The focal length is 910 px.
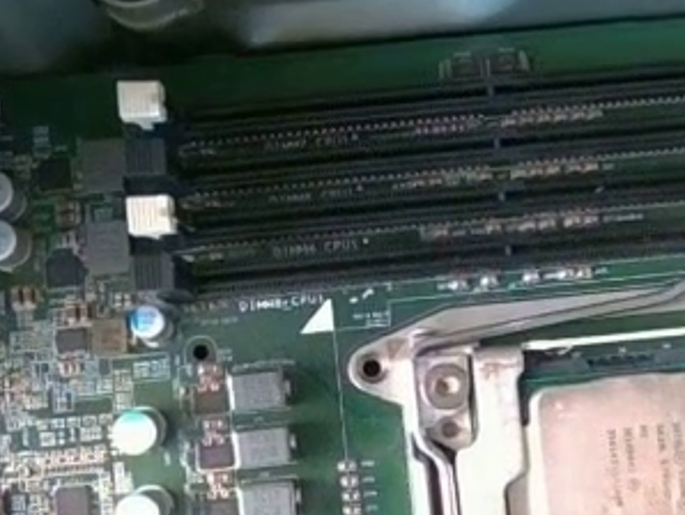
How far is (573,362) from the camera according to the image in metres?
0.168

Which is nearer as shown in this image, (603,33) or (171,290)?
(171,290)

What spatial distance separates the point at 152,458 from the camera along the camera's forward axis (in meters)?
0.170

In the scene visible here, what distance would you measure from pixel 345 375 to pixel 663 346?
0.060 metres

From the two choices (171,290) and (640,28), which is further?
(640,28)

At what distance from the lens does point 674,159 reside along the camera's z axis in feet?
0.571

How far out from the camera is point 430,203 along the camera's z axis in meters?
0.174

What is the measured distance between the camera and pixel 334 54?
18.1cm

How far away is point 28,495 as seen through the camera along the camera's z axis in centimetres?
17.0

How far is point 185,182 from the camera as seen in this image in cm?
17.1

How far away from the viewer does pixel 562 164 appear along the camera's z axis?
175 millimetres

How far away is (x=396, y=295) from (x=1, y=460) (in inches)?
3.20

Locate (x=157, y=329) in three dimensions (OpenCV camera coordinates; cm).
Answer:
(-3.3, 1.3, 16.6)

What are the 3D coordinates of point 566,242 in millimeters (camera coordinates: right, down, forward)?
(43, -3, 173)

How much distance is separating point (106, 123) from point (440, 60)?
6.6 cm

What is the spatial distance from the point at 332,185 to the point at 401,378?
3.9 centimetres

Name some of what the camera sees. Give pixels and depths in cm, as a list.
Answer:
- thin locking lever (619, 297): 17.2 cm
